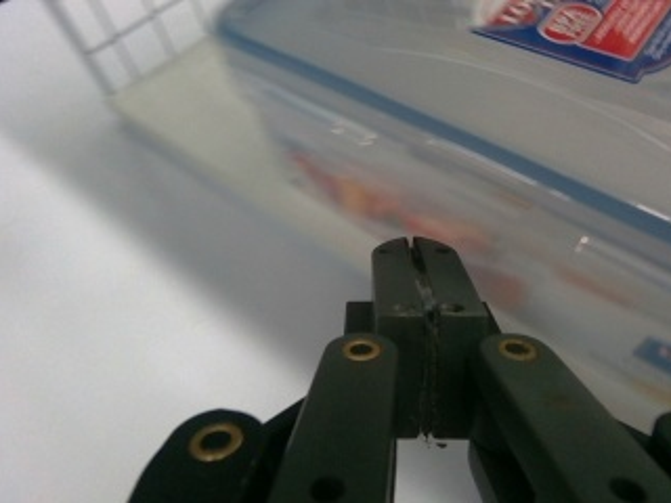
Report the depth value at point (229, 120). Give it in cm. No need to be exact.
24 centimetres or so.

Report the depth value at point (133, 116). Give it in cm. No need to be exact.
25 centimetres or so.

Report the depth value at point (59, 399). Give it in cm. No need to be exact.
17 centimetres or so.

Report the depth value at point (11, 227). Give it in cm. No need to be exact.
22 centimetres or so.

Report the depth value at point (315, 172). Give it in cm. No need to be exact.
21 centimetres or so.

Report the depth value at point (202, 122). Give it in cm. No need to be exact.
24 centimetres or so.

